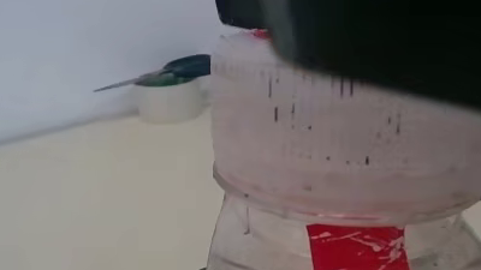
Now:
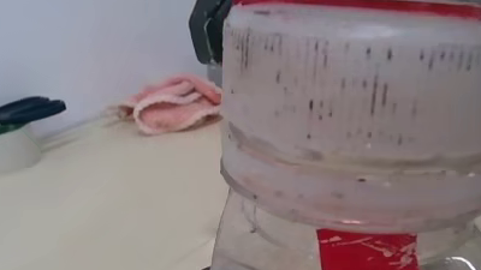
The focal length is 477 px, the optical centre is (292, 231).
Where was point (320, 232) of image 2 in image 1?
moved
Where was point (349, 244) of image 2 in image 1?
moved
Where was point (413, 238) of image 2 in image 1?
moved
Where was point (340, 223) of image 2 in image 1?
moved
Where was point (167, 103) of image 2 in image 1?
hidden
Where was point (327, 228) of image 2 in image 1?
moved
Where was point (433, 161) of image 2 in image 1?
moved
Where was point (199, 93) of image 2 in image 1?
hidden
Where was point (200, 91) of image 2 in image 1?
hidden
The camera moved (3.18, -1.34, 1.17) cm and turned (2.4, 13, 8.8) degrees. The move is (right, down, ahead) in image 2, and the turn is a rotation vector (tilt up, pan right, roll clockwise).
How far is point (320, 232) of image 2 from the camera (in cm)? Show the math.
In image 1: it moved, so can't triangulate
Depth ≈ 6.1 cm
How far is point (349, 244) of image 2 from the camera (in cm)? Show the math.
In image 1: it moved, so can't triangulate
Depth ≈ 6.0 cm
